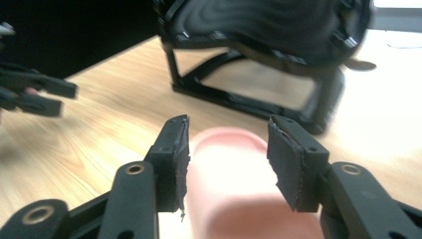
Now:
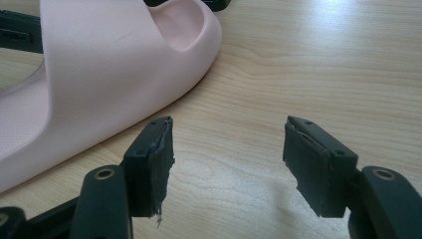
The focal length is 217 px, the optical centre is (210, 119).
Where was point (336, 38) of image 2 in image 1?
out of view
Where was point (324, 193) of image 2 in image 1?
on the gripper
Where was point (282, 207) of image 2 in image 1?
out of view
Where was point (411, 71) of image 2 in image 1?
out of view
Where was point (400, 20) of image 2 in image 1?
out of view
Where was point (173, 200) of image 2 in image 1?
out of view
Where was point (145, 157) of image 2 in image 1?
on the gripper
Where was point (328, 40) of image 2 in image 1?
out of view
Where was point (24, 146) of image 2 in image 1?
out of view
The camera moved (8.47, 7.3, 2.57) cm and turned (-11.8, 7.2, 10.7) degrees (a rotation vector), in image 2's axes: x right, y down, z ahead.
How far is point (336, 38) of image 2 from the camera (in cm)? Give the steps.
Same point in image 1: out of view, so can't triangulate
Depth ≈ 20.1 cm
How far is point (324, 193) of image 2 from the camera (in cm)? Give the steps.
Same point in image 1: it moves with the camera, so can't triangulate
Depth ≈ 7.1 cm
